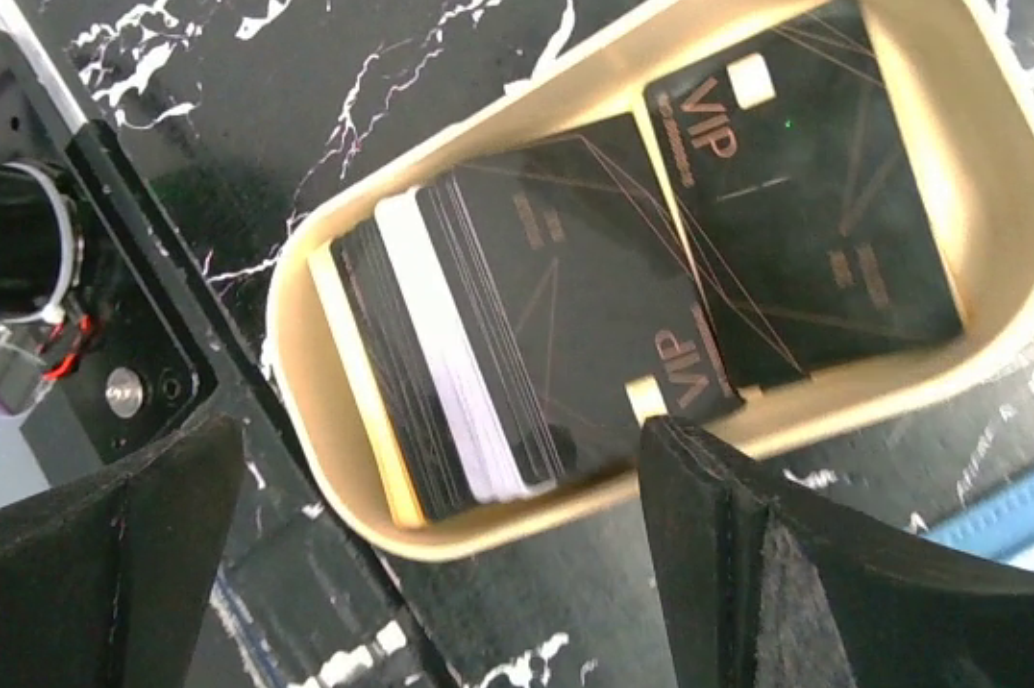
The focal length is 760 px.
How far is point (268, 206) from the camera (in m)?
0.272
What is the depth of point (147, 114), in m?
0.294
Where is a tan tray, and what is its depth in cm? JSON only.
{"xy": [988, 162], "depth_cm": 16.2}
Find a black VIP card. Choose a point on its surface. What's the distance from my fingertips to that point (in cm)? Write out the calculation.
Where the fingertips would meet: at (438, 426), depth ≈ 14.9 cm
Black VIP card: at (779, 137), depth ≈ 18.4 cm
Forward = object depth − fingertip depth = 18.4 − 14.9 = 3.5 cm
Right of the fingertips ≈ 8.1 cm
Down from the fingertips ≈ -6.7 cm
Total distance = √(forward² + right² + down²) = √(3.5² + 8.1² + (-6.7)²) = 11.1 cm
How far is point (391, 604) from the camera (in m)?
0.267
